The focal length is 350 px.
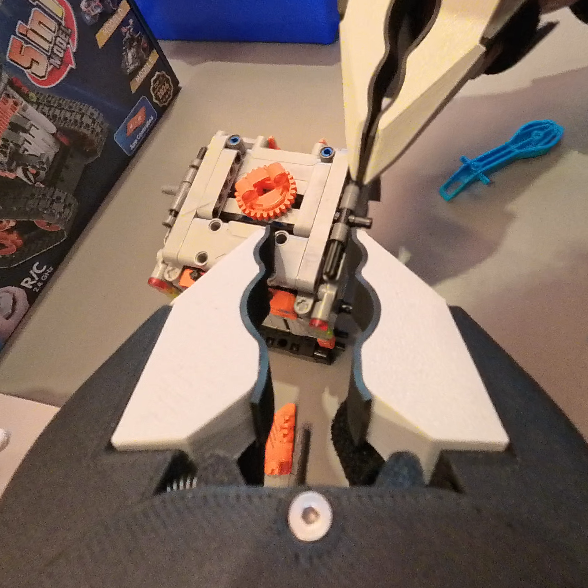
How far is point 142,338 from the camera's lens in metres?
0.086

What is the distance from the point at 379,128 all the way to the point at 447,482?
0.124m

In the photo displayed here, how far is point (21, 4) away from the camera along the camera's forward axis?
221 millimetres

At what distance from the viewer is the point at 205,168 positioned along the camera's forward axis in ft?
0.571

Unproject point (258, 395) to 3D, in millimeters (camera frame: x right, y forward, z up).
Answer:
(-7, 73, -20)

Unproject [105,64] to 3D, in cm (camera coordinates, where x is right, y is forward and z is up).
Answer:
(-15.0, 28.2, 18.7)

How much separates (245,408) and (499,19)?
5.80 inches

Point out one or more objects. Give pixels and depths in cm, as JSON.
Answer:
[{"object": "printed kit box", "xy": [5, 103], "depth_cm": 23.5}, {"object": "dark axle rod", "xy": [335, 259], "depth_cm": 14.6}, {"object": "grey brick-built assembly", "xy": [256, 213], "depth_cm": 16.0}, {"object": "grey counter", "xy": [508, 282], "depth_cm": 22.1}]

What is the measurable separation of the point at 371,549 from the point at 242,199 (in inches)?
5.55

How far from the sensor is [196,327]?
0.089 meters

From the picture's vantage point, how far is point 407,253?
0.245 m

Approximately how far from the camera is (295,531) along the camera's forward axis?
0.051m

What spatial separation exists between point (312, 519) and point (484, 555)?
0.076 feet

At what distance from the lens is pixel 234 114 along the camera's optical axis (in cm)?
33.2

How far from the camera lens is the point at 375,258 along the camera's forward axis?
11.1 centimetres
